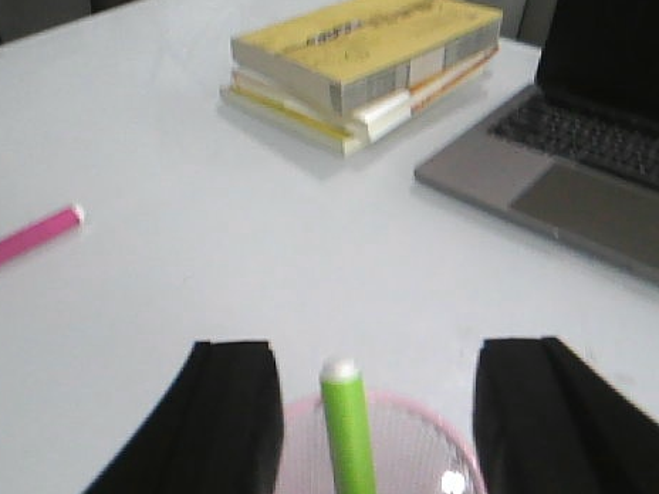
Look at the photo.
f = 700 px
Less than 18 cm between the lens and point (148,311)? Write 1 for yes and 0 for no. 0
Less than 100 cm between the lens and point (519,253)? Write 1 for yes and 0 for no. 1
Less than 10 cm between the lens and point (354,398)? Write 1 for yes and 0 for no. 0
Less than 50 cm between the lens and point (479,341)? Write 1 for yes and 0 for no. 1
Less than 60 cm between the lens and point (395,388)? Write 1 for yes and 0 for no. 1
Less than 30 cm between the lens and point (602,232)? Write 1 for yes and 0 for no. 0
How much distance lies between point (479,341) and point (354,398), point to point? 23.1 cm
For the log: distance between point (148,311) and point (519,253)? 25.0 cm
